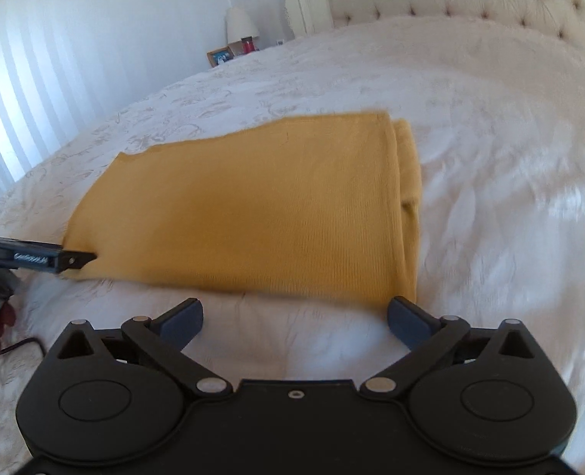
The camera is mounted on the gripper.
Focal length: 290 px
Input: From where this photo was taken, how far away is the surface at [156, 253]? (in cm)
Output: 19.5 centimeters.
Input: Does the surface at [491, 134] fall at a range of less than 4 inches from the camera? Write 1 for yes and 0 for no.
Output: 0
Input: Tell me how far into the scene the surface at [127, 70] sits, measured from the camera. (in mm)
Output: 1128 millimeters.
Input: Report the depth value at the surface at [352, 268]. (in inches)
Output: 5.9 inches.
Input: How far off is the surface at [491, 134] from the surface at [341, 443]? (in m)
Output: 0.311 meters.
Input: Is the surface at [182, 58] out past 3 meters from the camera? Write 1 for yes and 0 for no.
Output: 0
